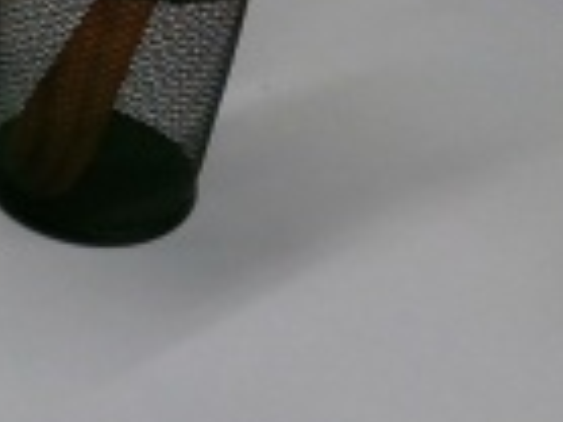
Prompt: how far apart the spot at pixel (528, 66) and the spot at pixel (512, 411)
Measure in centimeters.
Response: 27.5 cm

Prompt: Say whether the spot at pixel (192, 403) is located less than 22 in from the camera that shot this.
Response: yes

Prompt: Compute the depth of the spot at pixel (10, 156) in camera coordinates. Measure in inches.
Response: 11.9 in

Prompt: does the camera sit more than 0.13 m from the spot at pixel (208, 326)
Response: yes

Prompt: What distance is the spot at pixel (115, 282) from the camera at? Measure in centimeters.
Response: 30.0 cm

